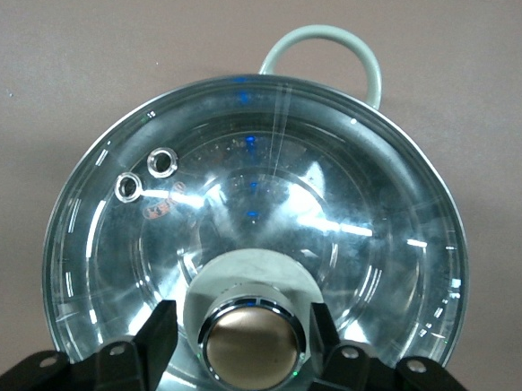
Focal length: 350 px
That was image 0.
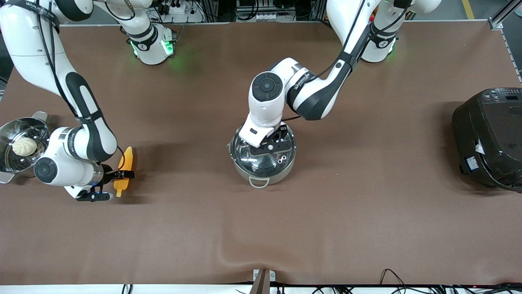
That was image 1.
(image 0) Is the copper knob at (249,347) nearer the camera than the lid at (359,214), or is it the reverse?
The copper knob.
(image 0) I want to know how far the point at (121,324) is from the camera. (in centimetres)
21.6 cm.
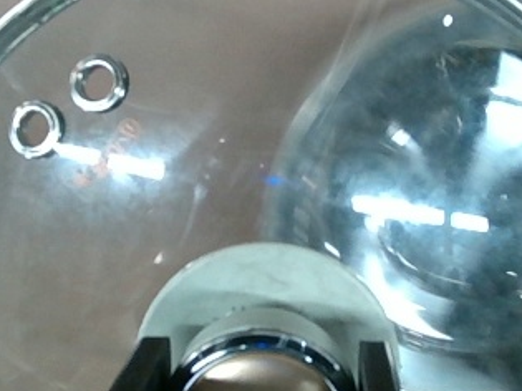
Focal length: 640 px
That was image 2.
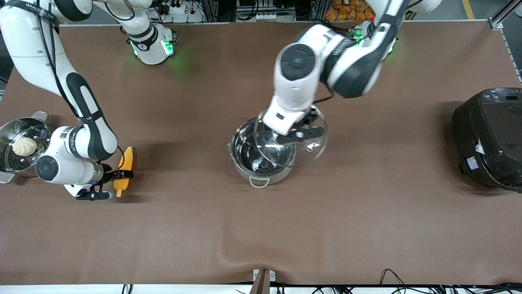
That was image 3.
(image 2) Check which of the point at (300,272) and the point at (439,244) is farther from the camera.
The point at (439,244).
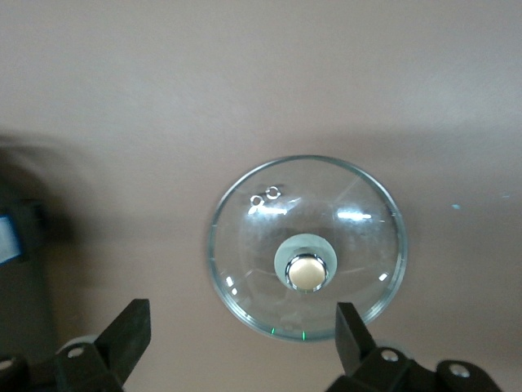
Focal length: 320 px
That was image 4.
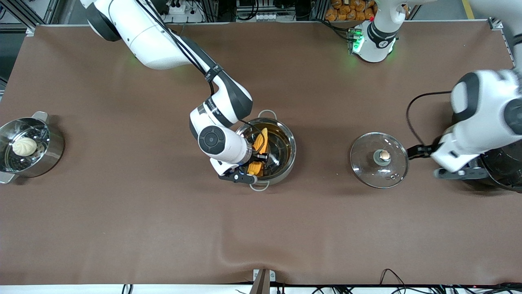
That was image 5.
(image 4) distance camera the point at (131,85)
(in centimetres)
36.0 cm.
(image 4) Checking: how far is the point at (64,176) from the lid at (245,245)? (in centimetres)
23.8 cm.
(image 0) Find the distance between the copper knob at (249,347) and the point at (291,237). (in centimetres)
10.2 cm.
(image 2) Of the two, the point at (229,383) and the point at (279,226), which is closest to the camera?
The point at (229,383).
